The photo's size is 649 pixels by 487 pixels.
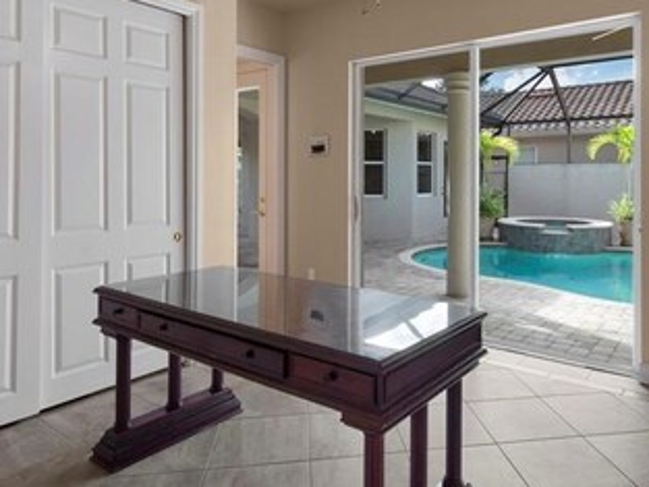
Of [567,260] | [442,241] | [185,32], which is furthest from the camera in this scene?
[442,241]

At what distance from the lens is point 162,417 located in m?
2.60

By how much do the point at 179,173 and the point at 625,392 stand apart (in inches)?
117

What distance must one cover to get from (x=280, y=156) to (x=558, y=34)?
268 cm

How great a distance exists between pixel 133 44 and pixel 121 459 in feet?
7.21

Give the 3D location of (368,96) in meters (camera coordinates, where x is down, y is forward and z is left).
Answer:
(-1.42, 4.82, -0.44)

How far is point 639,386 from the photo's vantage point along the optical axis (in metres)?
2.96

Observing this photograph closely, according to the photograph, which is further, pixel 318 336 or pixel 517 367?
pixel 517 367

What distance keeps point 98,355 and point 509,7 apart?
11.1ft

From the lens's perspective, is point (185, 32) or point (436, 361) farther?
point (185, 32)

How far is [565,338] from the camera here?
12.7 feet

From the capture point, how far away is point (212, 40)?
135 inches

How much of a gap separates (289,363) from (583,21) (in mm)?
2843

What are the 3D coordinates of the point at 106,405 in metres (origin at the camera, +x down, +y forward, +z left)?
(0.84, 3.05, 1.14)

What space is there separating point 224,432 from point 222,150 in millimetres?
1788

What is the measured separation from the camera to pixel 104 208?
10.1ft

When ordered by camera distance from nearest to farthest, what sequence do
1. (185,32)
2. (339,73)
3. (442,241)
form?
(185,32) < (339,73) < (442,241)

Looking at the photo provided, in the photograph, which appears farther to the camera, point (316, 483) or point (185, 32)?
point (185, 32)

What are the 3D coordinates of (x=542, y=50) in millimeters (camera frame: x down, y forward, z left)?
(-1567, 3902, -1775)

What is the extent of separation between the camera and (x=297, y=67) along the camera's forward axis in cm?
477

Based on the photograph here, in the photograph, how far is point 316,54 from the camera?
4.61m

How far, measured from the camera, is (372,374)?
1394 millimetres

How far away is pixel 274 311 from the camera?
1.83 m
